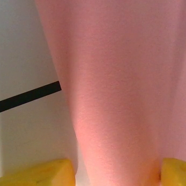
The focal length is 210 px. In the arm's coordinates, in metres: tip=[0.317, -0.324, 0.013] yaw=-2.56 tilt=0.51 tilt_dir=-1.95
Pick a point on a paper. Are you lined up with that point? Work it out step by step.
Paper: at (128, 67)
Where the gripper would land: (112, 165)
Gap right in the picture ≈ 0.008 m
Gap up in the picture ≈ 0.044 m
Picture right, in the arm's axes = (cos(yaw), sin(yaw)) = (cos(-2.56), sin(-2.56)) = (-0.836, -0.549)
Picture up, in the arm's axes = (-sin(yaw), cos(yaw)) = (0.549, -0.836)
Move = gap right · picture right + gap up · picture up = 0.008 · (-0.836, -0.549) + 0.044 · (0.549, -0.836) = (0.017, -0.041) m
Target = tip + move = (0.317, -0.324) + (0.017, -0.041) = (0.334, -0.365) m
Length of the move = √(0.017² + (-0.041)²) = 0.044 m
Lined up (within 0.02 m)? 0.044 ≥ 0.02, so no
